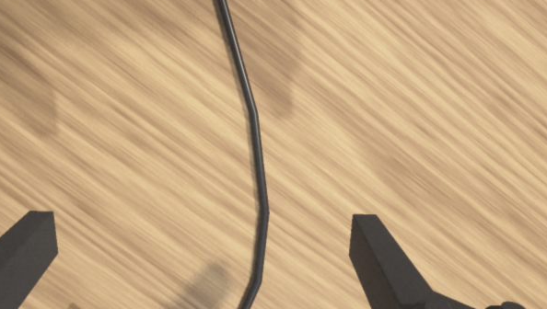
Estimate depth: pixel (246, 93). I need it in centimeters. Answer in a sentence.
The distance between the camera and pixel (246, 93) comes out to 19.4 cm.
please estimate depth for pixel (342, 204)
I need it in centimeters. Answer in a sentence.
From the viewpoint of this photo, pixel (342, 204) is 20.5 cm away.
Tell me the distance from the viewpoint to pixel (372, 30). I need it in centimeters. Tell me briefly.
Looking through the camera, pixel (372, 30) is about 20.8 cm away.
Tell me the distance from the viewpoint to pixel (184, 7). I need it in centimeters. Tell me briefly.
The range from the camera to pixel (184, 7) is 19.2 cm.
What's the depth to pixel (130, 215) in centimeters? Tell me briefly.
Judging by eye, pixel (130, 215) is 18.8 cm from the camera.
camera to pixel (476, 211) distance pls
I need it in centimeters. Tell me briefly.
Along the camera's viewing axis, pixel (476, 211) is 21.7 cm out.
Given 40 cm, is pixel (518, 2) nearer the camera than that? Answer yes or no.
yes
